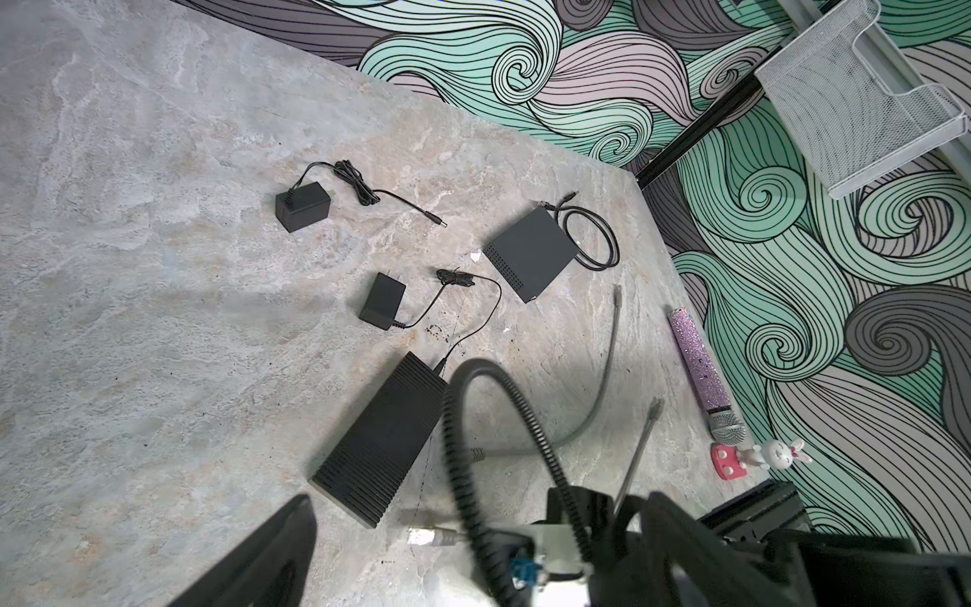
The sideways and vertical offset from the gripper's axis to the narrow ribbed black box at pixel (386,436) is 3.3 inches left and 6.0 inches down.
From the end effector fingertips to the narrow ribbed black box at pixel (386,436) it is 9.7 inches.
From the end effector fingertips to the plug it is 10.9 inches.
